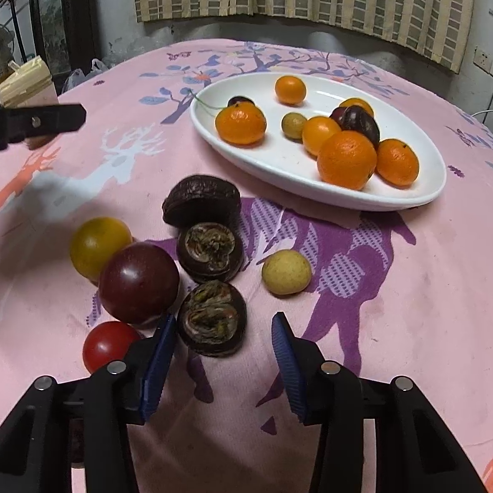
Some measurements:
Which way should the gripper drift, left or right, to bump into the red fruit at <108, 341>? left
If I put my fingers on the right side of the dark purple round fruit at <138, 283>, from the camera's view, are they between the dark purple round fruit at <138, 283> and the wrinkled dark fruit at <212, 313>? yes
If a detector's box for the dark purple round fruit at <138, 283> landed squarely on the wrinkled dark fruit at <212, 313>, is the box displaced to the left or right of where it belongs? right
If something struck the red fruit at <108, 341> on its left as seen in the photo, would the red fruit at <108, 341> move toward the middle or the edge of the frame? the middle
